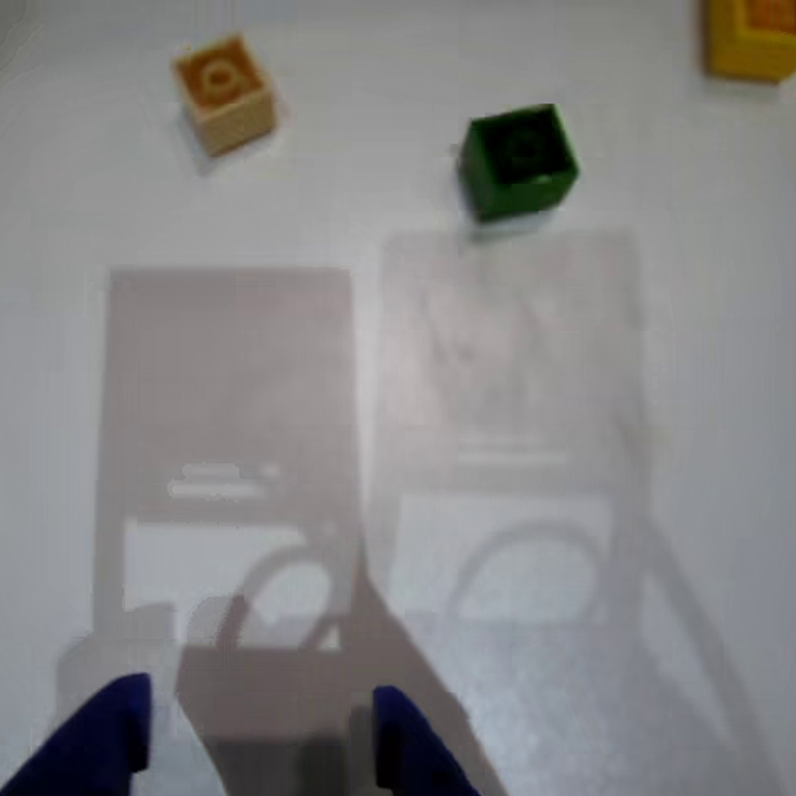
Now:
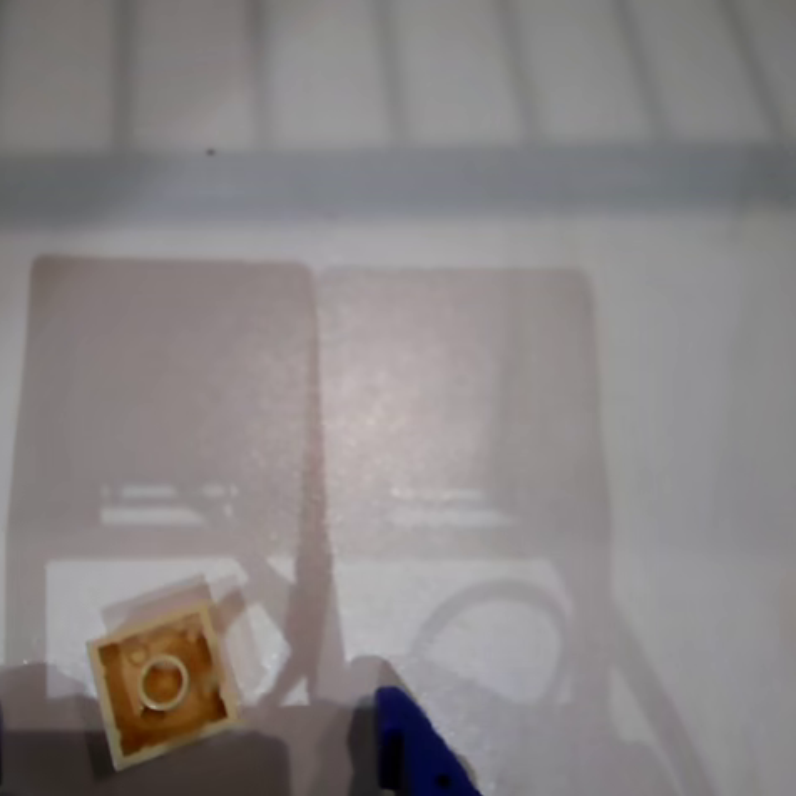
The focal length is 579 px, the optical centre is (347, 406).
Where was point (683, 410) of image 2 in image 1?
out of view
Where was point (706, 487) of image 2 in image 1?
out of view
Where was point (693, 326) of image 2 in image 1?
out of view
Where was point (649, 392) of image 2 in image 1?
out of view
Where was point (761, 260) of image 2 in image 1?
out of view
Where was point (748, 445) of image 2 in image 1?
out of view
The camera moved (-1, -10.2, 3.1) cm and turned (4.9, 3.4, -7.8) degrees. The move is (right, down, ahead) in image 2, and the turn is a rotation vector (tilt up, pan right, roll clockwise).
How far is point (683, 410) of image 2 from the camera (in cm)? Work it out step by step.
In image 1: out of view, so can't triangulate
Depth by eye ≈ 12.1 cm
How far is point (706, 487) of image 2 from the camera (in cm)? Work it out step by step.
In image 1: out of view, so can't triangulate
Depth by eye ≈ 11.7 cm
